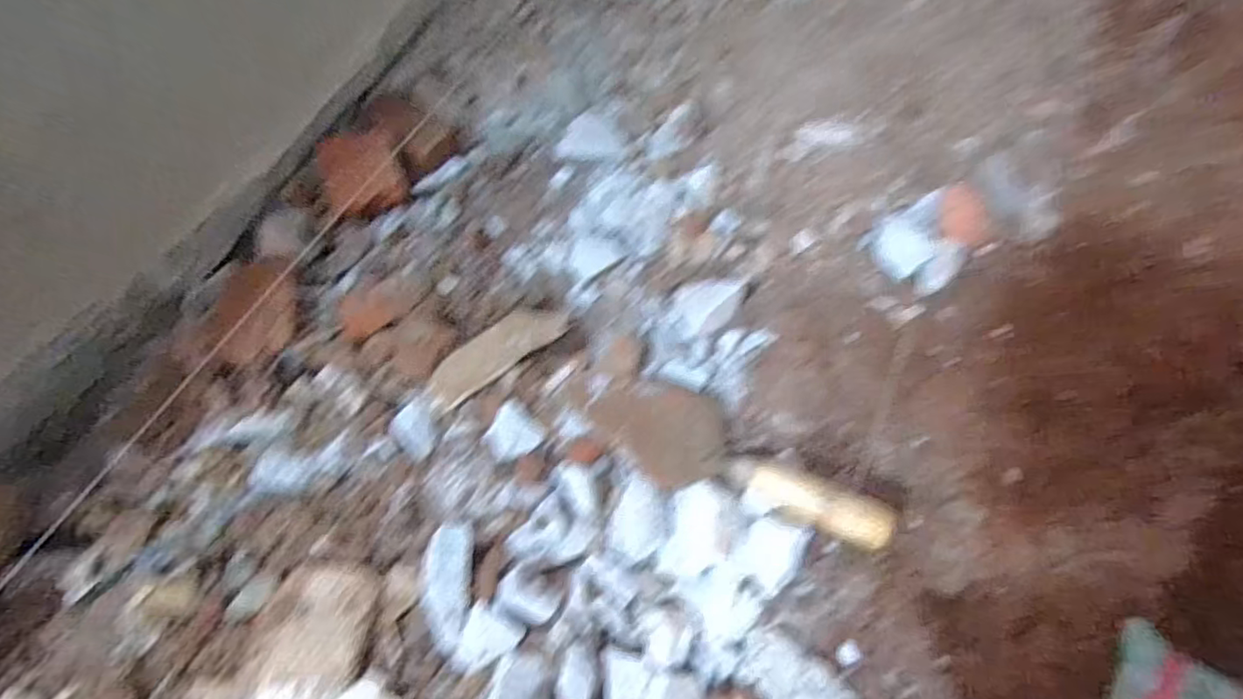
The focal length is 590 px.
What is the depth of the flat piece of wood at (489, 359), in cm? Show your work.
Endpoints: (433, 399), (566, 311)
Actual size ≈ 16.0 cm
Size in the image = √((566 − 433)² + (399 − 311)²) = 159 px
Distance from the camera = focal length × actual size ÷ size in the image = 590 × 16.0 ÷ 159 = 59.4 cm
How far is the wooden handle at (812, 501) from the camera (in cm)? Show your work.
Endpoints: (748, 476), (894, 533)
Actual size ≈ 12.9 cm
Size in the image = √((894 − 748)² + (533 − 476)²) = 157 px
Distance from the camera = focal length × actual size ÷ size in the image = 590 × 12.9 ÷ 157 = 48.5 cm
